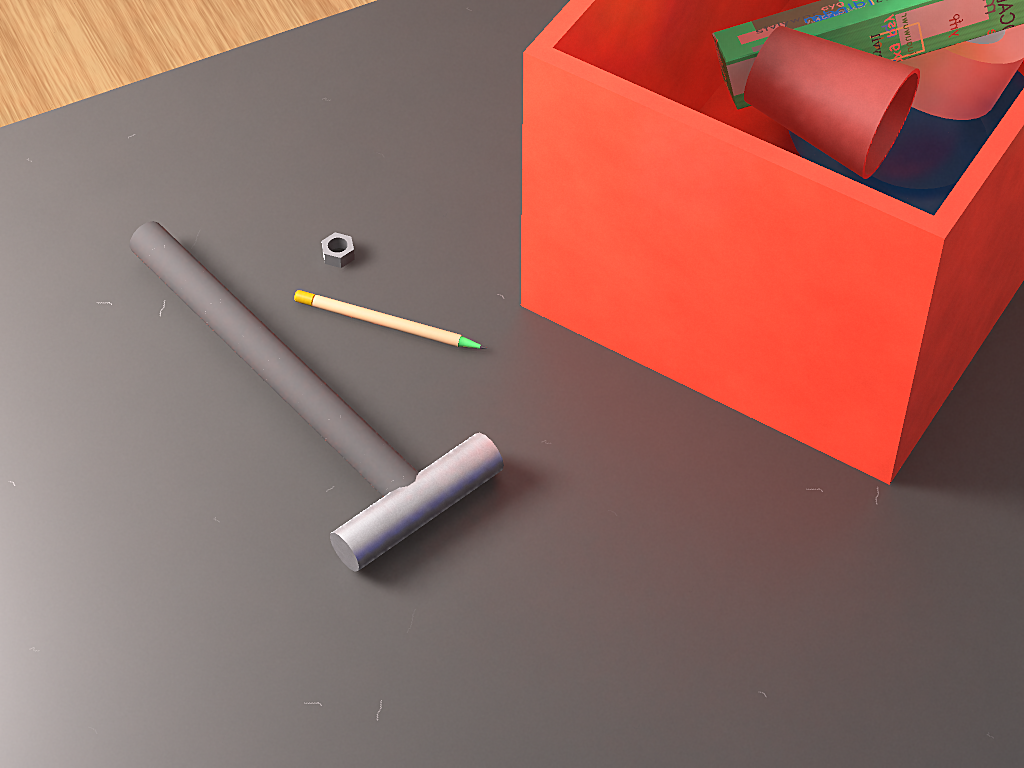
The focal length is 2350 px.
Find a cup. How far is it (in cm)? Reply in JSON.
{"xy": [833, 96], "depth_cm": 138.5}
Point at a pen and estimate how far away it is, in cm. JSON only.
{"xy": [384, 320], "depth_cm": 147.2}
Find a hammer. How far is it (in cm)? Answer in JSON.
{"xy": [325, 412], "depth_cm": 140.5}
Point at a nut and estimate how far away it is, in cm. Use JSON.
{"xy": [340, 256], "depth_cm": 150.0}
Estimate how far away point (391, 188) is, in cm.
155.1
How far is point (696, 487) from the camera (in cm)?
140.2
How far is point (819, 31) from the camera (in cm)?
144.8
